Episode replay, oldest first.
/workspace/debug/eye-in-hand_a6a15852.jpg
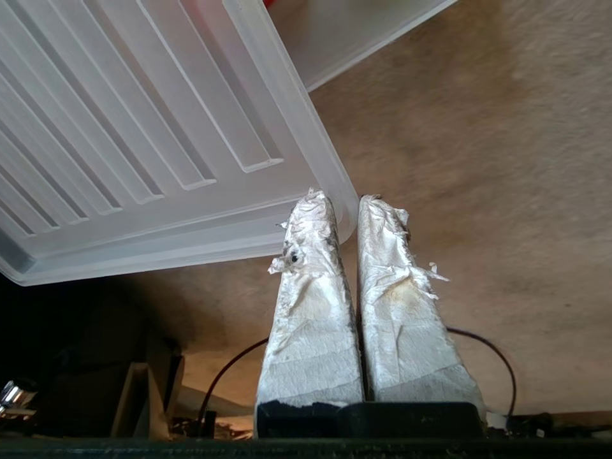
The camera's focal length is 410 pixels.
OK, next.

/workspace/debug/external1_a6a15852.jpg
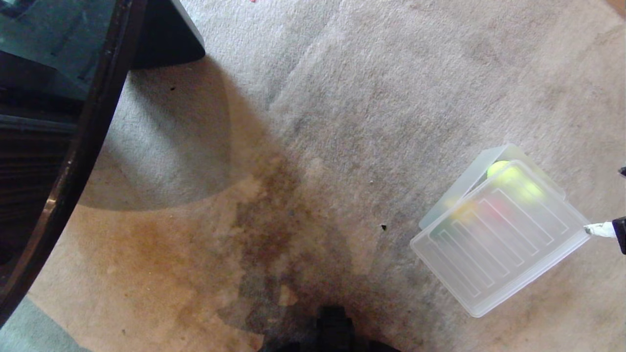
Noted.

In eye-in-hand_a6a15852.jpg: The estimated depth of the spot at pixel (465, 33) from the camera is 0.239 m.
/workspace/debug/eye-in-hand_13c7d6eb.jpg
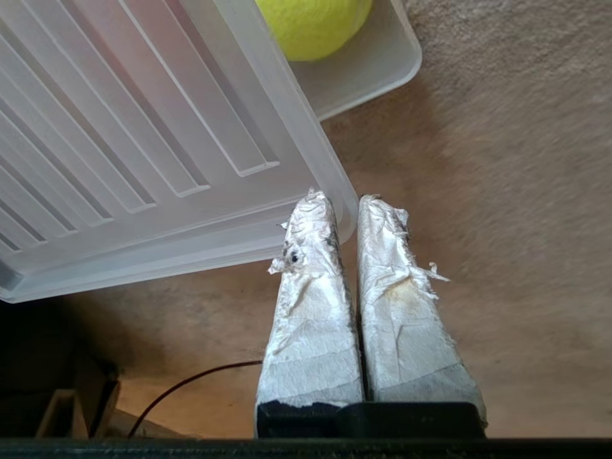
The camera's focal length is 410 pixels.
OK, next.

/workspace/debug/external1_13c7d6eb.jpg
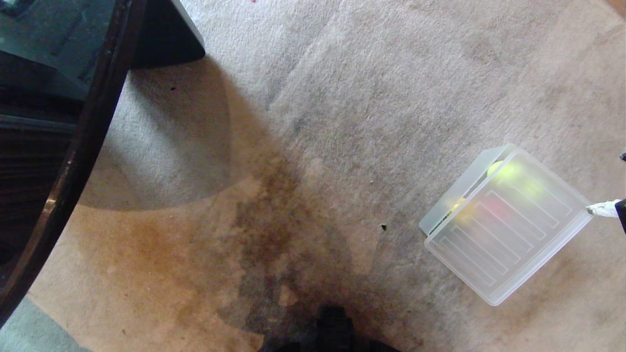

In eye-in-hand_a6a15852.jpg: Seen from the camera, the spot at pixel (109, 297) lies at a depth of 0.513 m.
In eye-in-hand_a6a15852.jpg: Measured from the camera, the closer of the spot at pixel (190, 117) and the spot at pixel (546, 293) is the spot at pixel (190, 117).
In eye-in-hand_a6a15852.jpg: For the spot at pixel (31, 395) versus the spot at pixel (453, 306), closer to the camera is the spot at pixel (31, 395).
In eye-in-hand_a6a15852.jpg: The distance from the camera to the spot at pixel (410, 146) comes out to 0.314 m.
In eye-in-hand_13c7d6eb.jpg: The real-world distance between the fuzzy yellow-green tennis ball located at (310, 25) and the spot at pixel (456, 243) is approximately 0.244 m.
